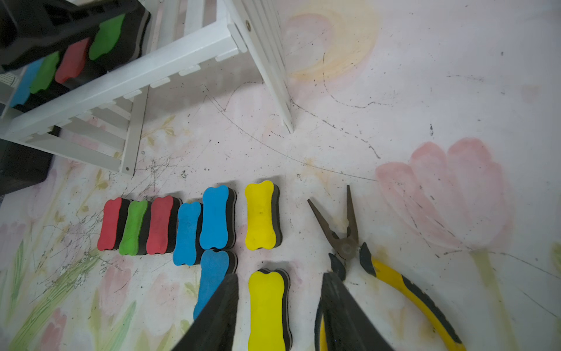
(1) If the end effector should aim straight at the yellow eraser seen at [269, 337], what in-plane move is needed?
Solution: Needs 0.8 cm left and 12.3 cm down to point at the yellow eraser seen at [269, 337].
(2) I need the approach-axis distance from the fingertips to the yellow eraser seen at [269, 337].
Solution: Still 3.7 cm.
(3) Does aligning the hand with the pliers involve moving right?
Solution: Yep
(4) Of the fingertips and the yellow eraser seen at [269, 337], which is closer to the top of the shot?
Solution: The fingertips are closer to the top edge than the yellow eraser seen at [269, 337].
